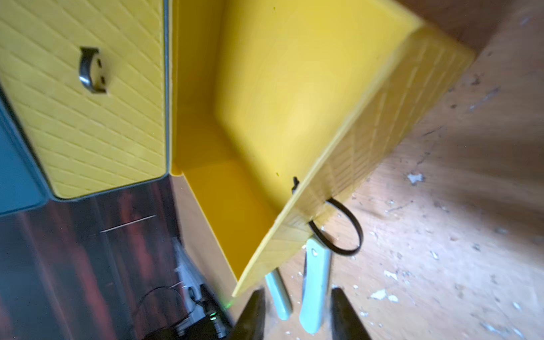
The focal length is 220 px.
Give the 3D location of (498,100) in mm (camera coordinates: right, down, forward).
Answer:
(88, -25, 80)

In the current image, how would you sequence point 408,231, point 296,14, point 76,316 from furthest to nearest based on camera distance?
point 76,316 > point 296,14 > point 408,231

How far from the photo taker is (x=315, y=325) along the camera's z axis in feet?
0.646

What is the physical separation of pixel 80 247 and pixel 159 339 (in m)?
0.334

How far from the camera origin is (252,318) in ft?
0.278

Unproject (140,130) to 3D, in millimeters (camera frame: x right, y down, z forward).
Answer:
(-94, -26, 171)

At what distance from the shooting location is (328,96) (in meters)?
0.139

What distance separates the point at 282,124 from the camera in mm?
179

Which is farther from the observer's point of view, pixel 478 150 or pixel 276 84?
pixel 276 84

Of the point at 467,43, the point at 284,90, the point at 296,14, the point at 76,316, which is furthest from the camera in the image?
the point at 76,316

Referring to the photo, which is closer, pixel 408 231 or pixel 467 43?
pixel 467 43

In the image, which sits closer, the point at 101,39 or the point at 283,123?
the point at 101,39

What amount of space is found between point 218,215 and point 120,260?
1.891ft

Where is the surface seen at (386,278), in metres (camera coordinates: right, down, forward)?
(0.073, 0.064, 0.135)

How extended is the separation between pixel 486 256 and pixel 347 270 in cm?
8.5

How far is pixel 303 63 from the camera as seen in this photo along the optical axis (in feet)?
0.489

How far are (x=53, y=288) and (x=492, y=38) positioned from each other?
2.624 feet

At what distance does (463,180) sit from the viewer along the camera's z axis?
0.094m

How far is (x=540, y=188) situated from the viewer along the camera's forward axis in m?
0.075

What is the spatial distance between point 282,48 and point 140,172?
0.145m

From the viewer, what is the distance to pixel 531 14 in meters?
0.070

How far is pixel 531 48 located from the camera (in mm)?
71

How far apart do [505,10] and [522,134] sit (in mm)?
42
